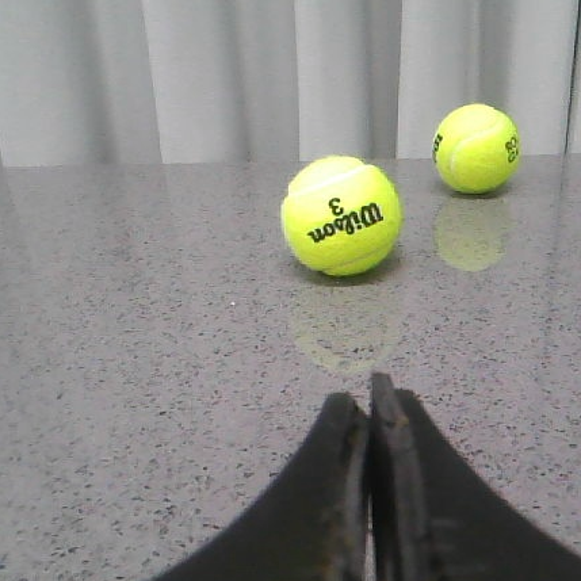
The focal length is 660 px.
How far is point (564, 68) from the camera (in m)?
0.623
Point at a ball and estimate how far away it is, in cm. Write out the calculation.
Location: (343, 216)
Endpoints: (320, 271), (362, 161)
Span in the image = √((362 − 320)² + (271 − 161)²) = 118 px
Actual span ≈ 6.7 cm
Depth = focal length × actual span / span in the image = 660 × 6.7 / 118 = 37.5 cm
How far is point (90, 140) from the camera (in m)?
0.676
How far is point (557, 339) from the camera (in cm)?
32.0
